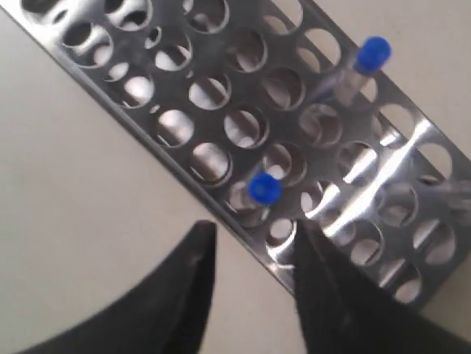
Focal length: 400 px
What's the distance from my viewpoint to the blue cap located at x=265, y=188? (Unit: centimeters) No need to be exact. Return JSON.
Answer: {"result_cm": 16}
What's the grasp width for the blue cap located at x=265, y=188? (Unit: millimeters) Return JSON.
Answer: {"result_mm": 14}
